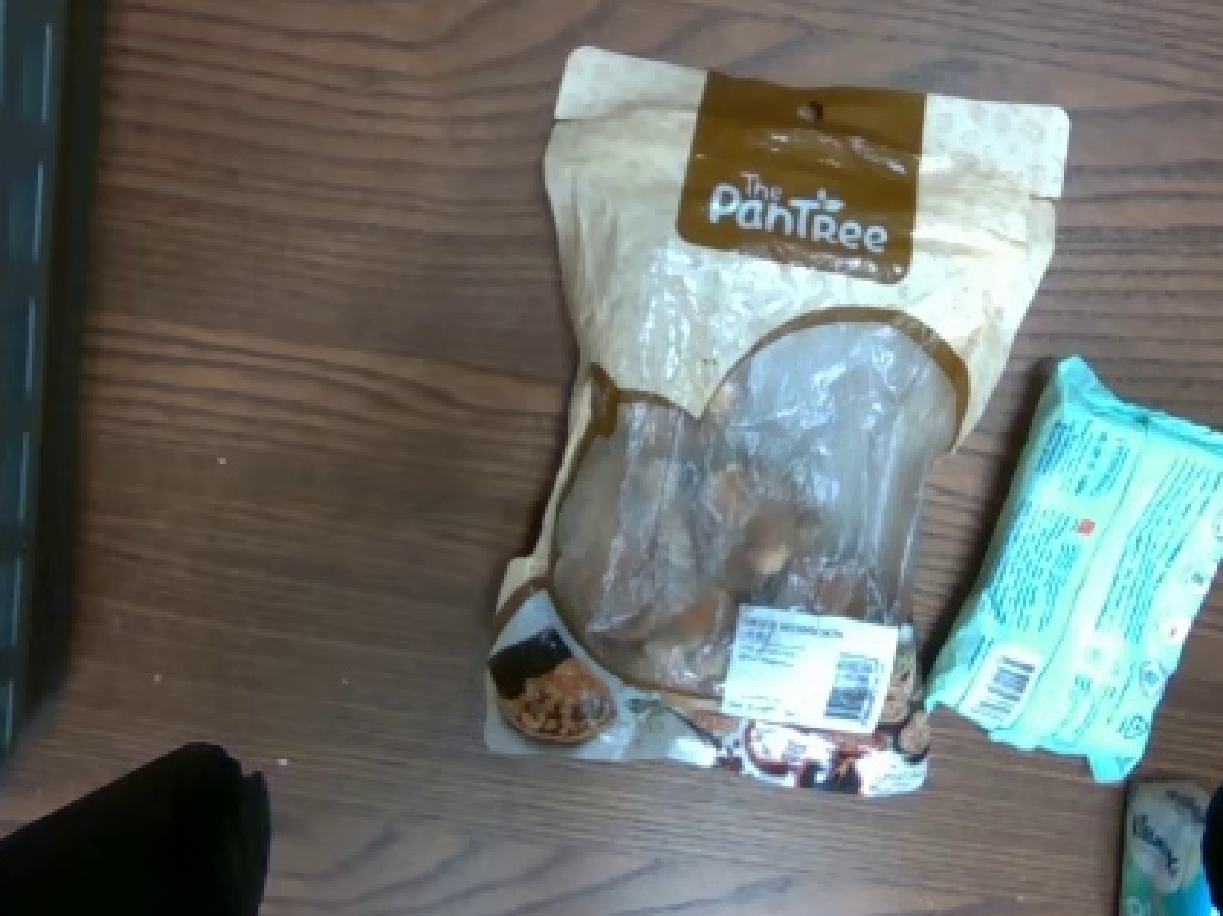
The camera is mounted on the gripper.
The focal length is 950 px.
**Please tell me how long the teal packet @ 1137,482 is. (in metres) Format: JSON**
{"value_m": 0.118}

**How far should the jaws open to grab the teal packet @ 1137,482 (metres)? Format: JSON**
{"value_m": 0.072}

